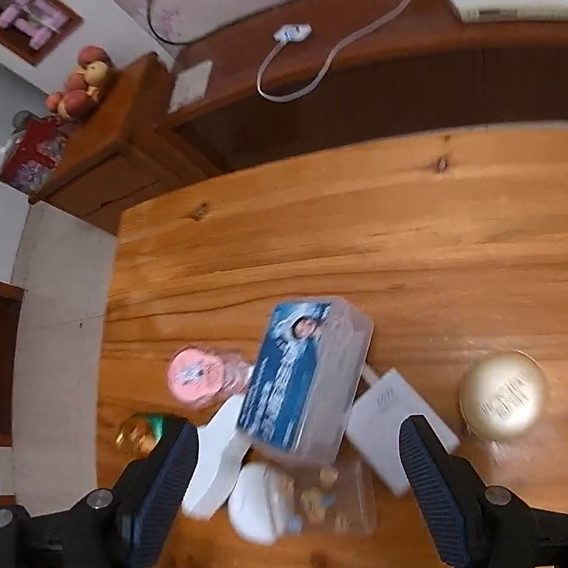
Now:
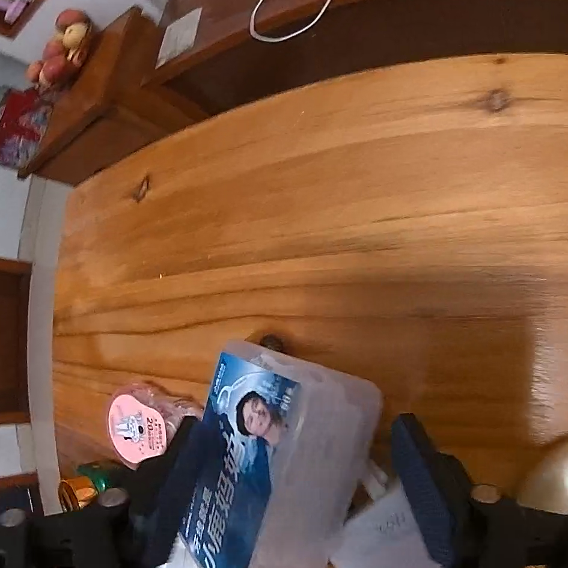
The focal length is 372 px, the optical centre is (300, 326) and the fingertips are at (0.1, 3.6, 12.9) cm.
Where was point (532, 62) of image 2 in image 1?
[467, 137]
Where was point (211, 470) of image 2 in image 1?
[271, 370]
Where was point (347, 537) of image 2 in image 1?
[355, 411]
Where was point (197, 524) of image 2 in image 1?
[256, 412]
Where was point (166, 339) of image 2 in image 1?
[220, 314]
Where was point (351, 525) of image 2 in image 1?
[357, 403]
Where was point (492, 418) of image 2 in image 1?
[441, 346]
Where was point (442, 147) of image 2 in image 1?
[407, 193]
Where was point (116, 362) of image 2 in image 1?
[172, 334]
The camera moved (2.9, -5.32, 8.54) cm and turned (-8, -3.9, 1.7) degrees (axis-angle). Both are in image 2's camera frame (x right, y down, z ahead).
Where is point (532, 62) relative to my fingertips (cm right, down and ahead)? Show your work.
Same point in image 1: (467, 137)
Lens distortion: too large to triangulate
Depth ~ 10.9 cm
Right of the camera ~ 10.3 cm
Down from the camera ~ -11.8 cm
Offset = (right, down, depth) - fingertips = (10.3, -11.8, 10.9) - (0.1, 3.6, 12.9) = (10.2, -15.4, -2.0) cm
Between the fingers? no
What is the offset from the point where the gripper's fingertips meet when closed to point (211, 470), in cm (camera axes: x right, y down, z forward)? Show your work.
Same point in image 1: (271, 370)
Lens distortion: large, but it has little effect on this depth
Corrected for the turn = (271, 370) rotated by (8, 3.9, -1.7) degrees = (297, 318)
Disparity in y = 318 - 470 = -152 px
Pixels from centre = 318 - 326 = -8 px
Depth = (focal length * move down - pixels from centre * move ahead) / disparity = (372 * (-5.32) - (-8) * 8.54) / (-152) = (-1979.04 - (-68.32)) / (-152) = -1910.72 / (-152) = 12.6 cm
Right of the camera ~ -3.2 cm
Down from the camera ~ 5.3 cm
Offset = (right, down, depth) - fingertips = (-3.2, 5.3, 12.6) - (0.1, 3.6, 12.9) = (-3.3, 1.7, -0.3) cm
Between the fingers? maybe
